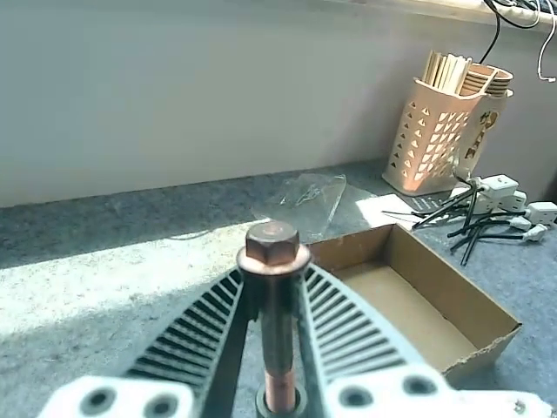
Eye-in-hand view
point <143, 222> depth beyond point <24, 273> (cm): 8.7
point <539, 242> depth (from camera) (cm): 54.0
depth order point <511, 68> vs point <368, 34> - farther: point <511, 68>
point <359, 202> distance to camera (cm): 54.9
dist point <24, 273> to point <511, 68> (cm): 80.0
